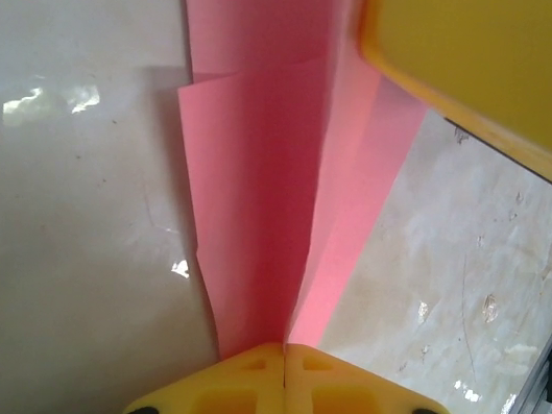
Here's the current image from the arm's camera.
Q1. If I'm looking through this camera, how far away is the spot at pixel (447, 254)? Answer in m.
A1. 0.155

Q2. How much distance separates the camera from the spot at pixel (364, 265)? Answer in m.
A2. 0.117

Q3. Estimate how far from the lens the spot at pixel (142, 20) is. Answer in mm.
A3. 65

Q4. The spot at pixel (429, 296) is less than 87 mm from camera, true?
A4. nope

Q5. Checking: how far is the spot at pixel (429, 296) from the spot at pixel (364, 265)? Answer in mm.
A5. 47

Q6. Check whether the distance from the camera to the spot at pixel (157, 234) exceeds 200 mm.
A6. nope

